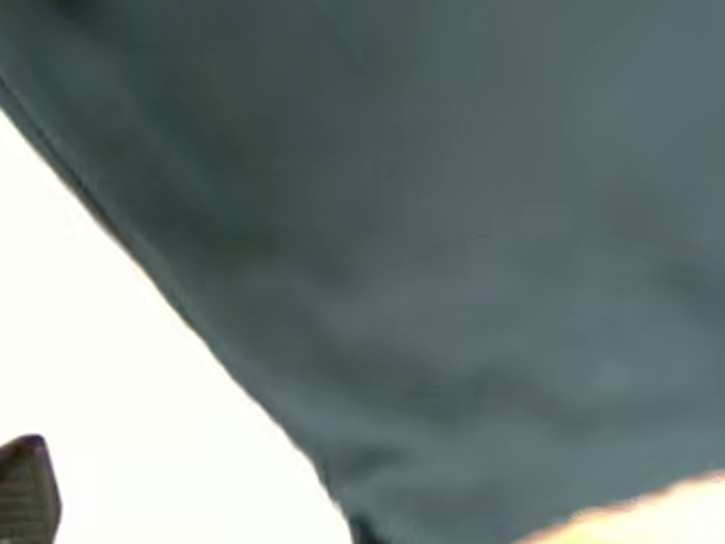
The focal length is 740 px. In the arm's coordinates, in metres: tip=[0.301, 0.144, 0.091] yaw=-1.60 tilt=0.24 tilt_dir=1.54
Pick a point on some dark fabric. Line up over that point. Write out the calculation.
Dark fabric: pixel (590, 113)
Where the gripper would land: (513, 181)
Error right in the image: about 0.016 m
Error up in the image: about 0.019 m
Image right, in the arm's axes = (cos(yaw), sin(yaw)) = (cos(-1.60), sin(-1.60)) = (-0.029, -1.000)
Image up, in the arm's axes = (-sin(yaw), cos(yaw)) = (1.000, -0.029)
Move = error right * image right + error up * image up = 0.016 * (-0.029, -1.000) + 0.019 * (1.000, -0.029) = (0.019, -0.017) m
Goal = tip + move = (0.301, 0.144) + (0.019, -0.017) = (0.320, 0.127) m
Distance to move = sqrt(0.019^2 + (-0.017)^2) = 0.025 m
Lined up already (within 0.02 m)? 0.025 >= 0.02, so no
